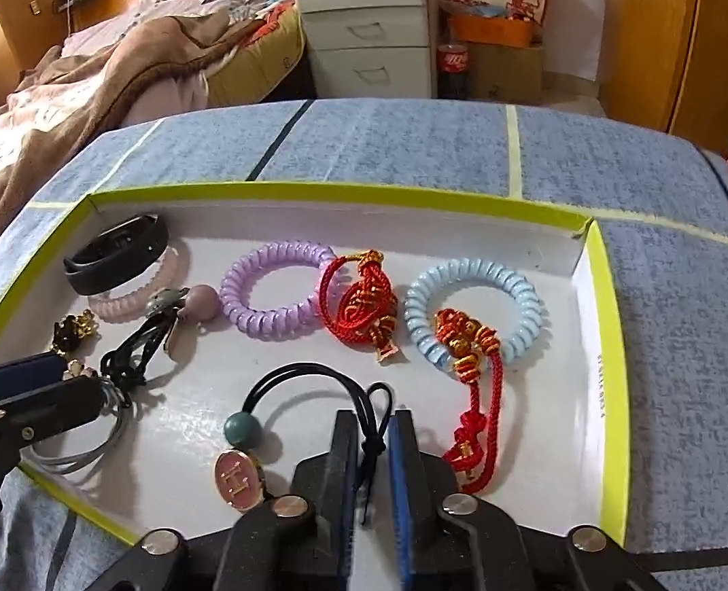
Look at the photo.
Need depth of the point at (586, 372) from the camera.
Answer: ~13.0cm
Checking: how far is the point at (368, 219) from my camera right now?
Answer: ~17.8cm
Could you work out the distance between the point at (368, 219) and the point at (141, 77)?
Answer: ~71.6cm
